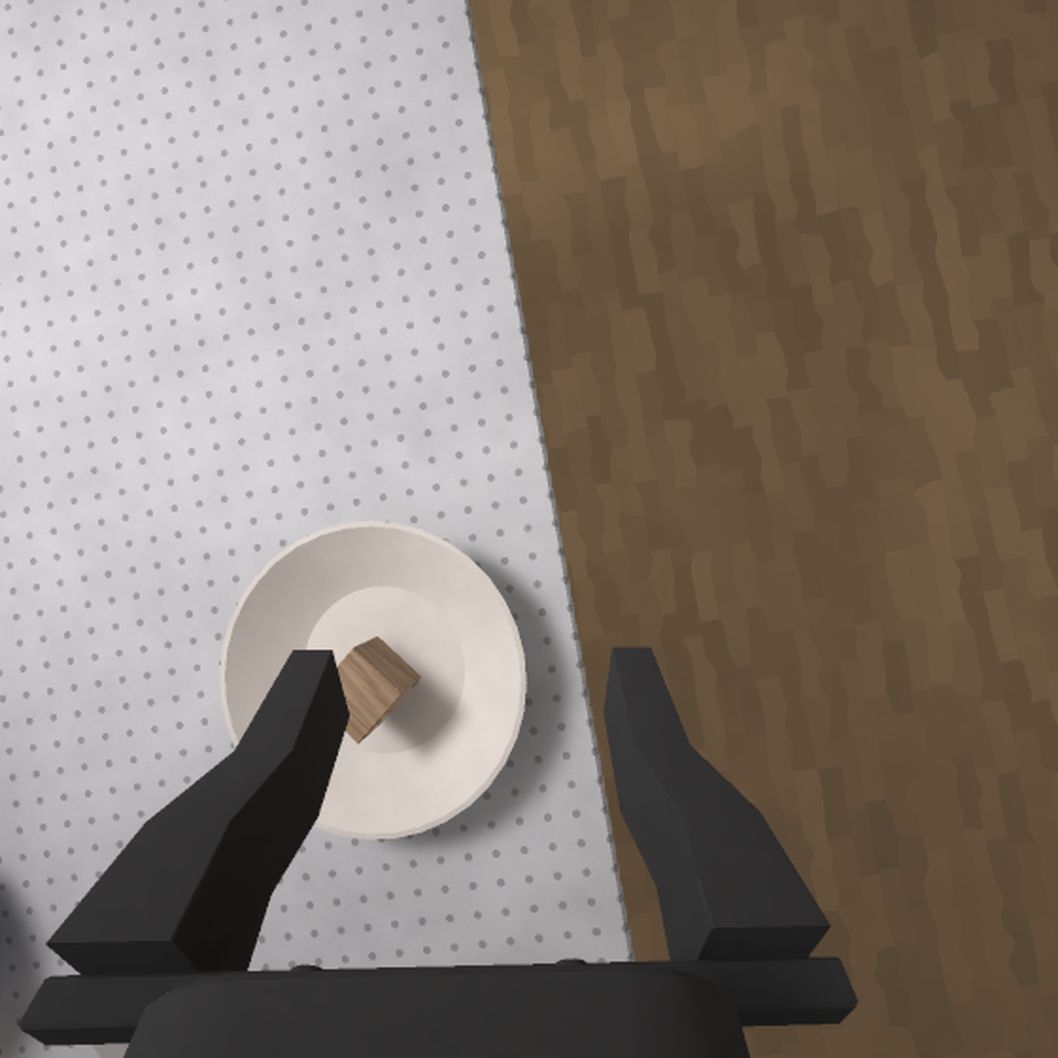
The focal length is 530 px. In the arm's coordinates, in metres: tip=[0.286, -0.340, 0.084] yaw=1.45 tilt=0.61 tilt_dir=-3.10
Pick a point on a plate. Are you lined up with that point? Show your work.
Plate: at (418, 624)
Spot straight below the gripper: (532, 603)
Gap right in the picture ≈ -0.065 m
Gap up in the picture ≈ -0.011 m
Picture right, in the arm's axes = (cos(yaw), sin(yaw)) = (cos(1.45), sin(1.45)) = (0.121, 0.993)
Picture up, in the arm's axes = (-sin(yaw), cos(yaw)) = (-0.993, 0.121)
Move = gap right × picture right + gap up × picture up = -0.065 × (0.121, 0.993) + (-0.011) × (-0.993, 0.121) = (0.003, -0.066) m
Target = tip + move = (0.286, -0.340) + (0.003, -0.066) = (0.289, -0.406) m
Distance to move = √(0.003² + (-0.066)²) = 0.066 m
Lined up (within 0.02 m)? 0.066 ≥ 0.02, so no
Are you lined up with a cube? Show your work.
Cube: at (373, 684)
Spot straight below the gripper: (532, 603)
Gap right in the picture ≈ -0.078 m
Gap up in the picture ≈ -0.037 m
Picture right, in the arm's axes = (cos(yaw), sin(yaw)) = (cos(1.45), sin(1.45)) = (0.121, 0.993)
Picture up, in the arm's axes = (-sin(yaw), cos(yaw)) = (-0.993, 0.121)
Move = gap right × picture right + gap up × picture up = -0.078 × (0.121, 0.993) + (-0.037) × (-0.993, 0.121) = (0.027, -0.082) m
Target = tip + move = (0.286, -0.340) + (0.027, -0.082) = (0.313, -0.422) m
Distance to move = √(0.027² + (-0.082)²) = 0.086 m
Lined up (within 0.02 m)? 0.086 ≥ 0.02, so no
